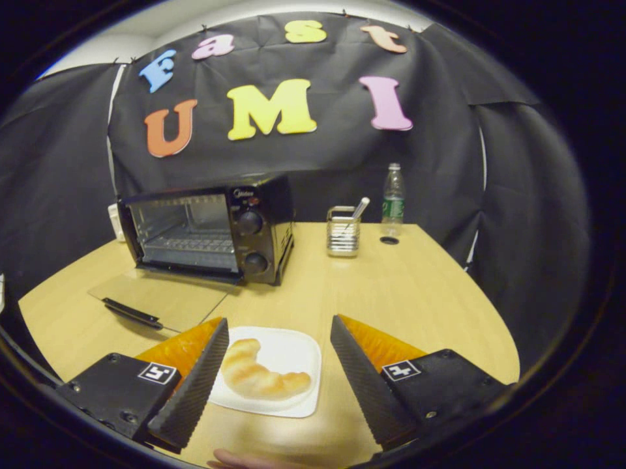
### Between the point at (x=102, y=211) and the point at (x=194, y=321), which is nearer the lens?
It's the point at (x=194, y=321).

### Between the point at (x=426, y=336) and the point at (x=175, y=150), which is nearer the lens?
It's the point at (x=426, y=336).

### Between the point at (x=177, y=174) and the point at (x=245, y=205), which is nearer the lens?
It's the point at (x=245, y=205).

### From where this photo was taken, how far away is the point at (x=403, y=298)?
311 mm from the camera.

